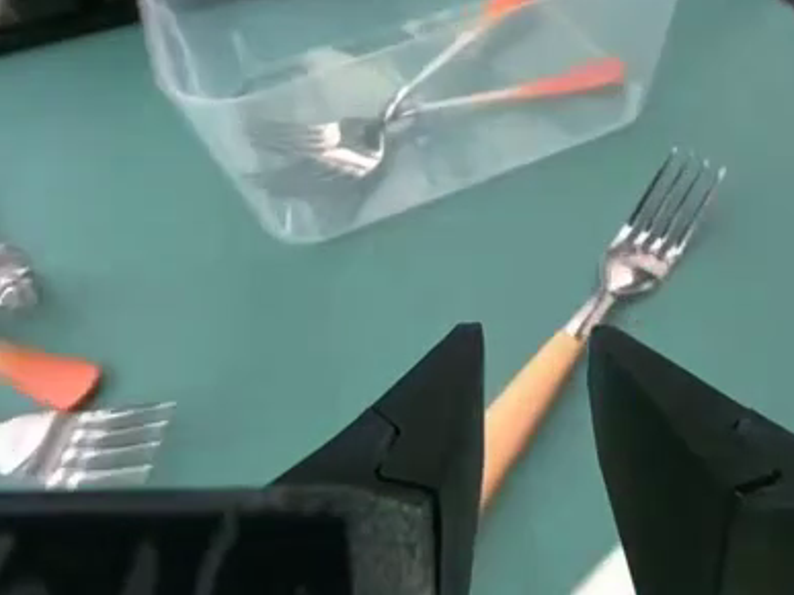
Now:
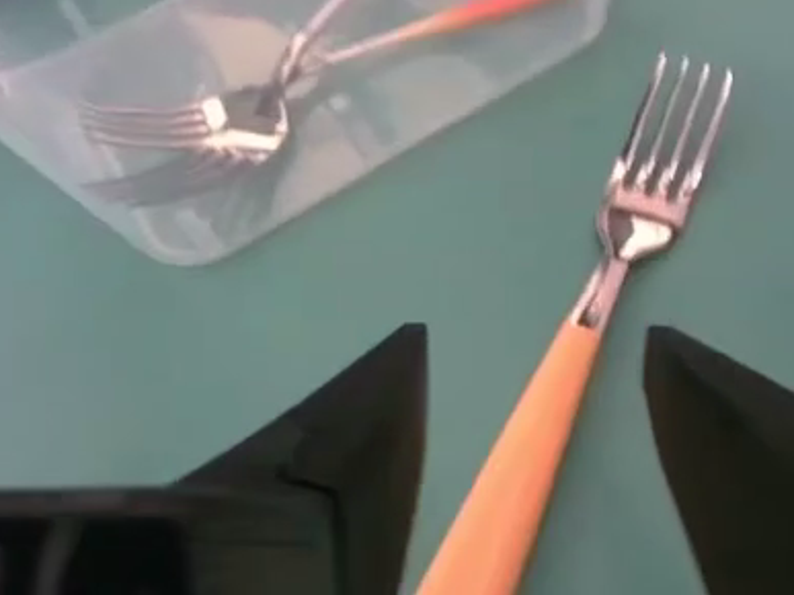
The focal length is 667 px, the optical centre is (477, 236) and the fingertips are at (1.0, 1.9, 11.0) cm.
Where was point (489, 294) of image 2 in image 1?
[510, 302]
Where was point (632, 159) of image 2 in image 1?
[636, 224]
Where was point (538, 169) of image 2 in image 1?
[564, 217]
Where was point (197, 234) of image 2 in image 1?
[306, 222]
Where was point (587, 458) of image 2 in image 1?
[559, 434]
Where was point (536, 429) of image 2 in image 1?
[521, 405]
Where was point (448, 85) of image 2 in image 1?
[511, 141]
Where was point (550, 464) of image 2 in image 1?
[527, 432]
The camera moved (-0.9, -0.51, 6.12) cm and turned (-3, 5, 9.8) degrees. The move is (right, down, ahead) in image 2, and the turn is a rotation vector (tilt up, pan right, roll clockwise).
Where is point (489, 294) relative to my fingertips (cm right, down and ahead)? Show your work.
In image 1: (510, 302)
Lens distortion: small
With the camera's turn undone = (510, 302) rotated by (3, -5, -9.8) degrees = (460, 265)
Parallax in x = 460 - 489 = -29 px
Pixels from centre = 460 - 477 = -17 px
Depth = (focal length * move right - pixels from centre * move ahead) / parallax = (667 * (-0.9) - (-17) * 6.12) / (-29) = (-600.3 - (-104.04)) / (-29) = -496.26 / (-29) = 17.1 cm
Right of the camera = (x - centre x) * depth / focal length = (489 - 477) * 17.1 / 667 = 0.3 cm
Down from the camera = (y - centre y) * depth / focal length = (294 - 236) * 17.1 / 667 = 1.5 cm
Offset = (right, down, depth) - fingertips = (0.3, 1.5, 17.1) - (1.0, 1.9, 11.0) = (-0.7, -0.4, 6.1) cm
If I closed now, would that point be between the fingertips? no
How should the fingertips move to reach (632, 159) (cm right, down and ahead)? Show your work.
In image 1: (636, 224)
Lens distortion: small
With the camera's turn undone = (636, 224) rotated by (3, -5, -9.8) degrees = (569, 168)
Parallax in x = 569 - 632 = -63 px
Pixels from centre = 569 - 477 = 92 px
Depth = (focal length * move right - pixels from centre * move ahead) / parallax = (667 * (-0.9) - 92 * 6.12) / (-63) = (-600.3 - 563.04) / (-63) = -1163.34 / (-63) = 18.5 cm
Right of the camera = (x - centre x) * depth / focal length = (632 - 477) * 18.5 / 667 = 4.3 cm
Down from the camera = (y - centre y) * depth / focal length = (159 - 236) * 18.5 / 667 = -2.1 cm
Offset = (right, down, depth) - fingertips = (4.3, -2.1, 18.5) - (1.0, 1.9, 11.0) = (3.3, -4.0, 7.5) cm
If I closed now, would that point be between the fingertips? no
